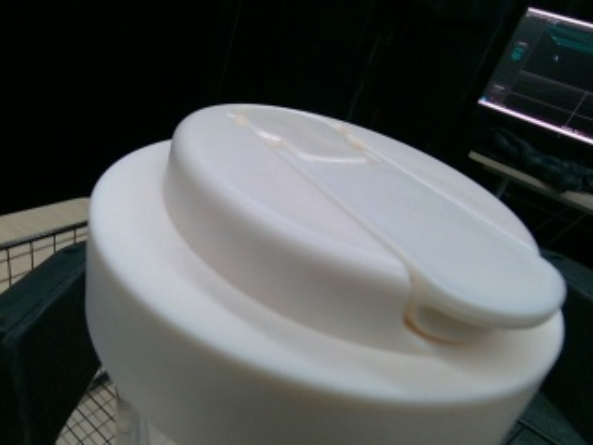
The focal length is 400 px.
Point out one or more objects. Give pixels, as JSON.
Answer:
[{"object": "lid", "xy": [315, 241]}]

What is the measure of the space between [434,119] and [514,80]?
40.0 cm

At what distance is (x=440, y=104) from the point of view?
4.619 feet

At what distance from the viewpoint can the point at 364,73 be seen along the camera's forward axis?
148.3 cm

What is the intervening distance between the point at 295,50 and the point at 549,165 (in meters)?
0.886

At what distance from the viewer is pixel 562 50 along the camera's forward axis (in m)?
1.479

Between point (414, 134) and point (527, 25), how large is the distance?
1.820ft

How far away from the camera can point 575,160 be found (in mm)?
1534

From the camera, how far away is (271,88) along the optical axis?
1.491 m

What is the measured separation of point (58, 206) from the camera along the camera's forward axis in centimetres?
51.1

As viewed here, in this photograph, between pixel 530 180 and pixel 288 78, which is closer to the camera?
pixel 530 180

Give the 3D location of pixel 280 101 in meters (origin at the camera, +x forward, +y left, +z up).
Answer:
(1.519, 0.062, 0.457)

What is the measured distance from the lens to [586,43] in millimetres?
1447

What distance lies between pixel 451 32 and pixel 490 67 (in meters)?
0.247

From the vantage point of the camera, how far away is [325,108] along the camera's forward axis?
57.50 inches

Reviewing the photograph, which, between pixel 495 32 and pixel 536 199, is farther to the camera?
pixel 536 199

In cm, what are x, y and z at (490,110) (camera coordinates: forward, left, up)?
(160.9, -73.9, 43.1)
